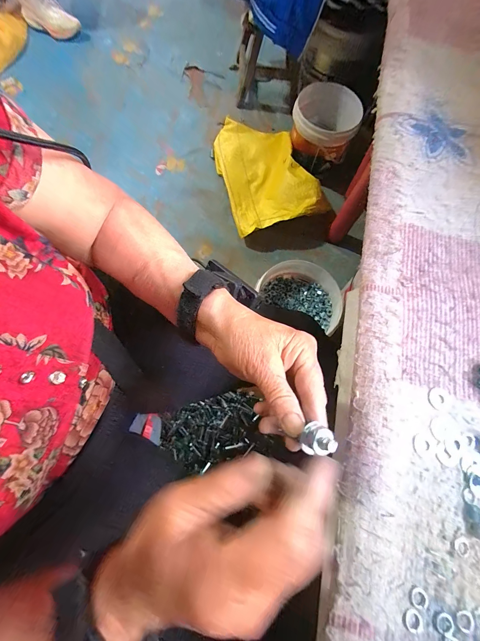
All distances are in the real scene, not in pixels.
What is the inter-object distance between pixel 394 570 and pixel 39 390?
0.342 meters

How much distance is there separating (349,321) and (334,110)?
88.3cm

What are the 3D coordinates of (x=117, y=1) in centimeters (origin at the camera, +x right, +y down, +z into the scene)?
(-51.1, -133.1, 112.5)

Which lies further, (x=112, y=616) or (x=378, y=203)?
(x=378, y=203)

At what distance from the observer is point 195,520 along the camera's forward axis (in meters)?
0.137

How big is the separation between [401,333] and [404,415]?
0.084 m

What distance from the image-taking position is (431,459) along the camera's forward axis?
25.8 cm

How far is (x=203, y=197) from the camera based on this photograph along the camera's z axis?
0.908m

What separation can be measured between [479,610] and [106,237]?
46.4 cm

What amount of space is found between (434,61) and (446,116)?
0.097 meters

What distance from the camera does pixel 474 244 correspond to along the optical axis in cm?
34.0

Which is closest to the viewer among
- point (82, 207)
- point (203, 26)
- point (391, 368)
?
point (82, 207)

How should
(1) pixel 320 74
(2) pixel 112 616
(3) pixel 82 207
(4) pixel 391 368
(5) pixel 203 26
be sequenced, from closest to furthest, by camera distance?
(2) pixel 112 616 → (3) pixel 82 207 → (4) pixel 391 368 → (1) pixel 320 74 → (5) pixel 203 26

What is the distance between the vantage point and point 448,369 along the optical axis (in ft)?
0.945

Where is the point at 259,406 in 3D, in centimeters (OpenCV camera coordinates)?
(1.6, 7.1, 22.4)

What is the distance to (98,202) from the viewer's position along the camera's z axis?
10.08 inches

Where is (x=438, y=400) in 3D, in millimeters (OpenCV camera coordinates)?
(204, 83, 277)

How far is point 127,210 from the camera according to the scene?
0.272 m

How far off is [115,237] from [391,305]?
300mm

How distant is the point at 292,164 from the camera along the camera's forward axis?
852mm

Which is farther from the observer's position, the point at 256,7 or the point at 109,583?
the point at 256,7

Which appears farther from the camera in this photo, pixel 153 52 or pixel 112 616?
pixel 153 52

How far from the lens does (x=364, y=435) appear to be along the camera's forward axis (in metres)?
0.259
